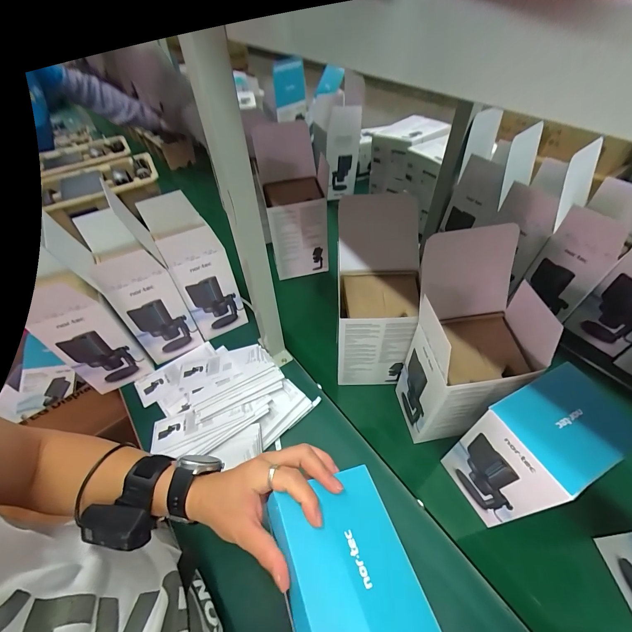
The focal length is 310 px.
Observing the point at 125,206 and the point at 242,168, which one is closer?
the point at 242,168

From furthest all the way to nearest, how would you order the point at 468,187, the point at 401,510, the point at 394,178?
1. the point at 394,178
2. the point at 468,187
3. the point at 401,510

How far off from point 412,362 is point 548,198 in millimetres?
388

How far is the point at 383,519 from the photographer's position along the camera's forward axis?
0.315 meters

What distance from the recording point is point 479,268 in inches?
18.23

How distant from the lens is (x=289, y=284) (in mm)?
913

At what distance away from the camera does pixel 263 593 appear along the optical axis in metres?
0.461

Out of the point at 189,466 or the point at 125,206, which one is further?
the point at 125,206

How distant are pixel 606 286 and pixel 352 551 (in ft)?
2.310

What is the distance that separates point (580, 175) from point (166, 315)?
2.734 ft

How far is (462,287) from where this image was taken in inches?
19.01

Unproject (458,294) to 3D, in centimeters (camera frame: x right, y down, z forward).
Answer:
(22.4, -3.4, 49.1)

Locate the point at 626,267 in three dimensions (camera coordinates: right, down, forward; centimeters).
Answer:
(58.3, -9.1, 58.5)

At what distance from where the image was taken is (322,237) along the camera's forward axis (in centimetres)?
82.9

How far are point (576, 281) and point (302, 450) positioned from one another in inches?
24.92

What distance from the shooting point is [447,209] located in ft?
2.578

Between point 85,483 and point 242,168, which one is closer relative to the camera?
point 85,483

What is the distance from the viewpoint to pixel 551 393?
400 millimetres

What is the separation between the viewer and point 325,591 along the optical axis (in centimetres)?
25.4

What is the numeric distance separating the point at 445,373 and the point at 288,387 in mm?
329

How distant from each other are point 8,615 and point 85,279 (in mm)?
431

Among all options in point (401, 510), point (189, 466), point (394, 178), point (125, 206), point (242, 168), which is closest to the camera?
point (189, 466)

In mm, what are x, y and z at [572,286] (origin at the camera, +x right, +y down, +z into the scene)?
(509, -59, 618)
